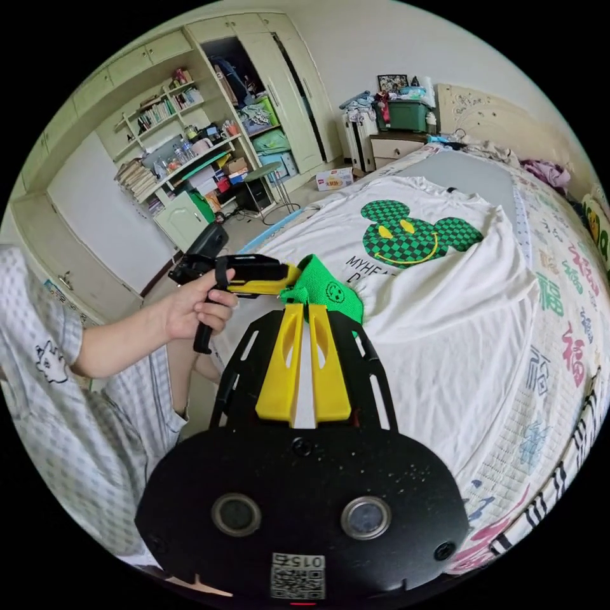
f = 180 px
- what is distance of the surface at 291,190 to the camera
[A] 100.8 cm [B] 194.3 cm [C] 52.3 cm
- [B]
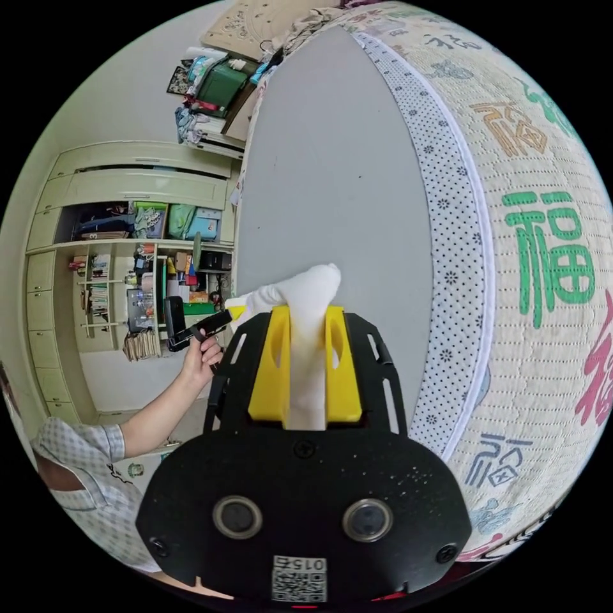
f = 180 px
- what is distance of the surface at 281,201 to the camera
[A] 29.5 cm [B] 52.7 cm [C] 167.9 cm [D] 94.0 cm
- [A]
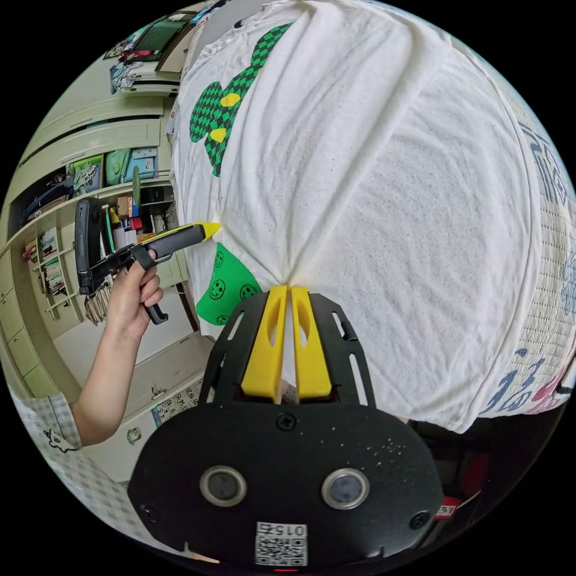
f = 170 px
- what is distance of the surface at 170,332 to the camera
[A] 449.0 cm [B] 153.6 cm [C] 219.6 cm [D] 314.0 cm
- [C]
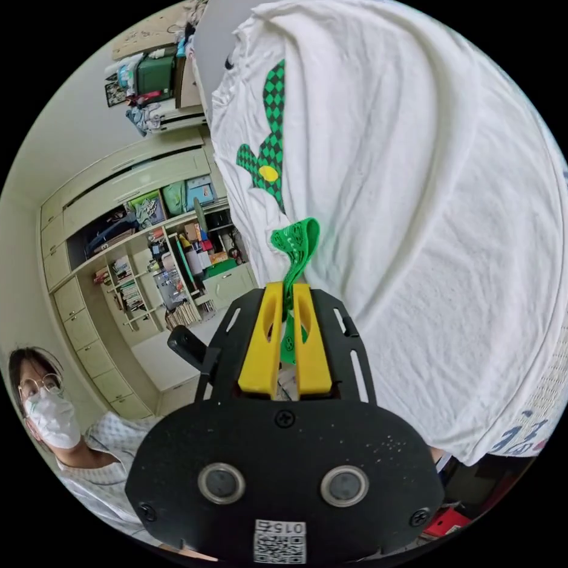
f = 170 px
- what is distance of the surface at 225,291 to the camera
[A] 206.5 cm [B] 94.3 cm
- [A]
